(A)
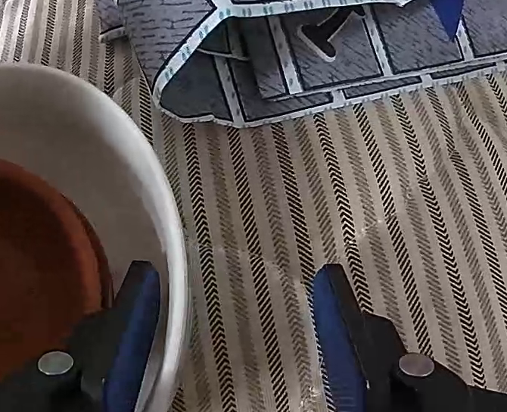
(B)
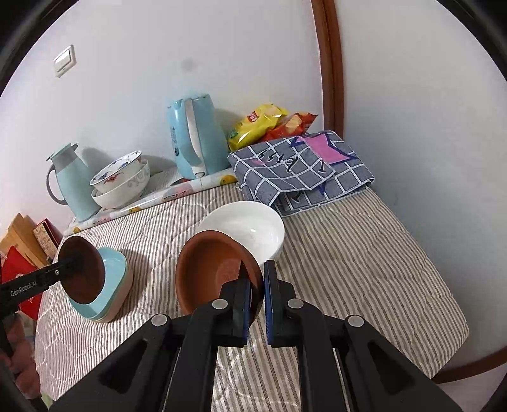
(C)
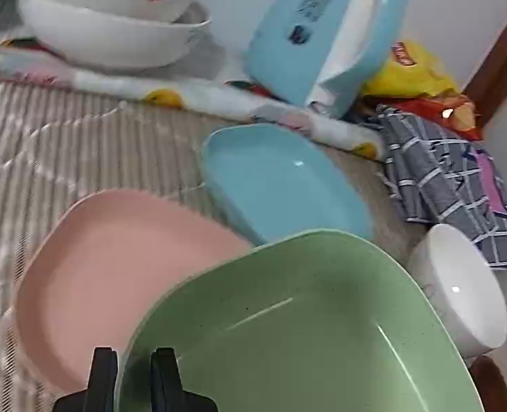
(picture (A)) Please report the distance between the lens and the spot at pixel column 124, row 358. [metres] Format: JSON {"result_m": 0.082}
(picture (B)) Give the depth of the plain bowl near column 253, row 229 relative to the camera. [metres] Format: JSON {"result_m": 0.295}
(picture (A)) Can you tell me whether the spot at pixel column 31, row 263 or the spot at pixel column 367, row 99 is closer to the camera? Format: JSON {"result": "spot at pixel column 31, row 263"}
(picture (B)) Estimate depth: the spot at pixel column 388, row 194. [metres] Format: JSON {"result_m": 0.455}
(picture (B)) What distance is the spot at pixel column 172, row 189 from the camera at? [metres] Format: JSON {"result_m": 0.422}
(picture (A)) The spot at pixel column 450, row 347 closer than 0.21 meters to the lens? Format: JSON {"result": true}
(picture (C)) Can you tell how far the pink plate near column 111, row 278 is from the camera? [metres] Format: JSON {"result_m": 0.236}
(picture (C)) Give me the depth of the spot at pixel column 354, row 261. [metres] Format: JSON {"result_m": 0.179}
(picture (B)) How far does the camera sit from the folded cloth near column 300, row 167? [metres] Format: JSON {"result_m": 0.389}
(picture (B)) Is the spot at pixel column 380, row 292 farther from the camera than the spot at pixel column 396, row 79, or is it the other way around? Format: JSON {"result": "spot at pixel column 396, row 79"}
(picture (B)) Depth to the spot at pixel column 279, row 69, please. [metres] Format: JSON {"result_m": 0.463}
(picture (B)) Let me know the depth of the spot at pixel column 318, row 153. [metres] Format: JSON {"result_m": 0.390}
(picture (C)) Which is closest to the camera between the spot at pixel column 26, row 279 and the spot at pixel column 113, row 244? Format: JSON {"result": "spot at pixel column 26, row 279"}
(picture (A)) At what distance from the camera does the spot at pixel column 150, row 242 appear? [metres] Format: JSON {"result_m": 0.115}
